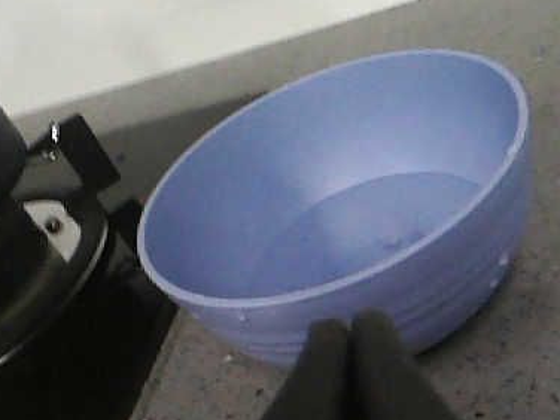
camera depth of the spot at <160, 404> = 31 cm
camera depth of the spot at <492, 390> = 24 cm
the spot at <276, 5> distance from lens = 58 cm
the spot at <160, 404> / the spot at <420, 45> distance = 29 cm
farther item, the spot at <420, 45> vs the spot at <186, 247> = the spot at <420, 45>
which farther the spot at <231, 329> or the spot at <325, 253> = the spot at <325, 253>
estimated 3D distance, the spot at <325, 253> to the spot at <231, 329> = 10 cm
3D dist the spot at <492, 390> to the spot at <276, 5> = 41 cm
